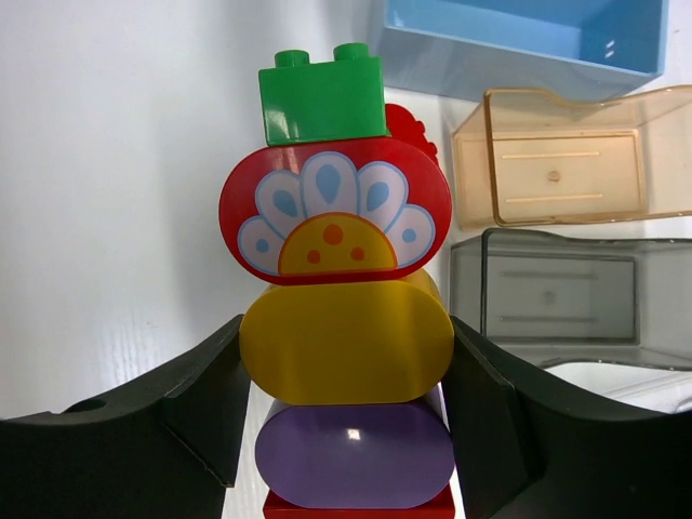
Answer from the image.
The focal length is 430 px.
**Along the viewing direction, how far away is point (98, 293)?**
27.1 centimeters.

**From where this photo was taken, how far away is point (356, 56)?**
10.6 centimeters.

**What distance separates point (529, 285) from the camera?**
30.6 centimeters.

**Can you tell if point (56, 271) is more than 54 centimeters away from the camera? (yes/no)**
No.

